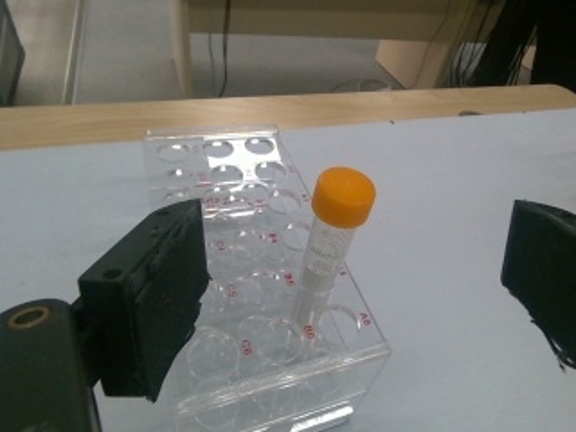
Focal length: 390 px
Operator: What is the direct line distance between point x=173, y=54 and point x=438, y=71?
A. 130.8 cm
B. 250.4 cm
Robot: A
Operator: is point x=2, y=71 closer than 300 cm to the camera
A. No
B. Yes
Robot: B
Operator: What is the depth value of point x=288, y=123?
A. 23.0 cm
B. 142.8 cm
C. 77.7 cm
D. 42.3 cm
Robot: D
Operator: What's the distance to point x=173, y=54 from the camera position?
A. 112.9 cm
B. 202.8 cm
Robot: B
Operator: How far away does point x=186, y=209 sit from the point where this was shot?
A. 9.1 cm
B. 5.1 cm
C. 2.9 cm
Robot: A
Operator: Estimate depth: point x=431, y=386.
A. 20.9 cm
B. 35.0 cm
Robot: A
